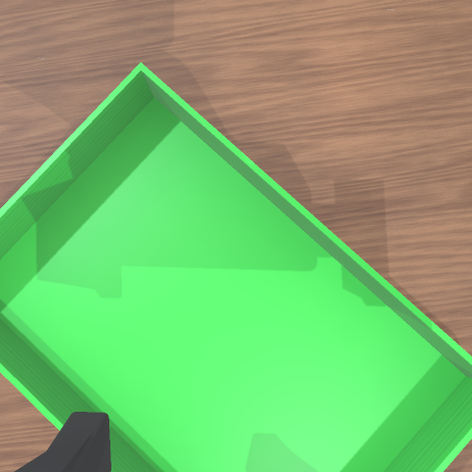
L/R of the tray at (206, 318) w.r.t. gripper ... left
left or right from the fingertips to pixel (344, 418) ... right
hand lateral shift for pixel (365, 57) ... 42 millimeters to the right
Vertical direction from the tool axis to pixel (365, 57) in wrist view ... up
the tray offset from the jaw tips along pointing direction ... 74 millimeters
